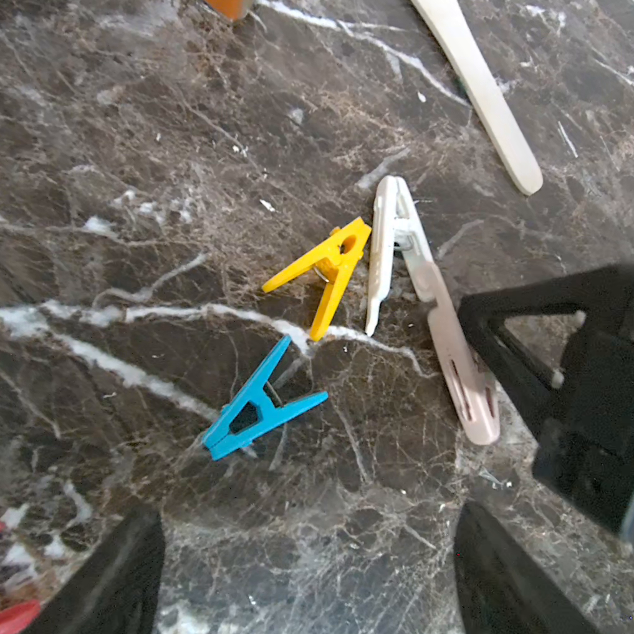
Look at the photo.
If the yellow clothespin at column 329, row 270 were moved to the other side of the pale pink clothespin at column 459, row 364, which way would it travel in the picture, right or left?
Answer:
right
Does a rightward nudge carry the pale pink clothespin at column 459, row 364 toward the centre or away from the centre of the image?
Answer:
away from the centre
